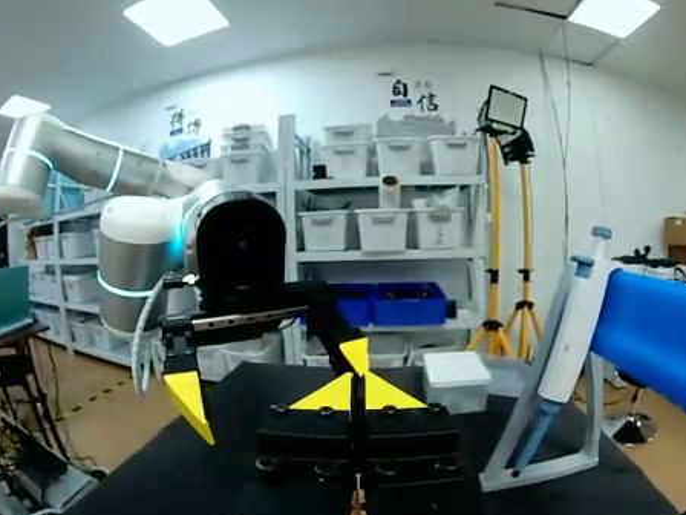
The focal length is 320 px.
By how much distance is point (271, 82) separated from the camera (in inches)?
93.43

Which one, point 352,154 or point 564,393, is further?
point 352,154

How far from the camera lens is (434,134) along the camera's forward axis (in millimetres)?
2210

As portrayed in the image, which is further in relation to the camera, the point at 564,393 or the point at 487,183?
the point at 487,183

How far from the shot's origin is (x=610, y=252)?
80.54 inches

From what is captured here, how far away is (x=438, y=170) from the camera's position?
175.2cm

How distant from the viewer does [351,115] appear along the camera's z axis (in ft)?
7.533

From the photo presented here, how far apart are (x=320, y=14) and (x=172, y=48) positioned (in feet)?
4.107

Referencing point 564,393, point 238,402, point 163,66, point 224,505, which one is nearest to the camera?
point 564,393

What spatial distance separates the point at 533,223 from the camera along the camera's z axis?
2135 mm

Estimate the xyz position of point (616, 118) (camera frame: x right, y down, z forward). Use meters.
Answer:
(2.454, -1.277, 1.937)

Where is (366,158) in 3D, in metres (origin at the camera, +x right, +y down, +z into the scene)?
(0.140, -0.601, 1.903)

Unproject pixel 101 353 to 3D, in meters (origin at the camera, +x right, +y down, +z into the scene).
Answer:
(-2.215, 0.859, 2.250)

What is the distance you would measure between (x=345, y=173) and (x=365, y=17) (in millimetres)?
1242

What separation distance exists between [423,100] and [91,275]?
3345mm

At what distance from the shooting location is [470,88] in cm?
214.3

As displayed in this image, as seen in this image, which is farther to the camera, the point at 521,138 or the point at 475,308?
the point at 475,308

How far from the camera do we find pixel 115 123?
2.664 meters

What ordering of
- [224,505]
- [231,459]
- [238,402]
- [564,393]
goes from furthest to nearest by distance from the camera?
[238,402] → [231,459] → [224,505] → [564,393]

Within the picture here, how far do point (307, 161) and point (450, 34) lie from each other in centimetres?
155.1

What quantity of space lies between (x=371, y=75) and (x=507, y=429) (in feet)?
8.355

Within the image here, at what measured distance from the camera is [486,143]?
166.9cm

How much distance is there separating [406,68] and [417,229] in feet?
4.598
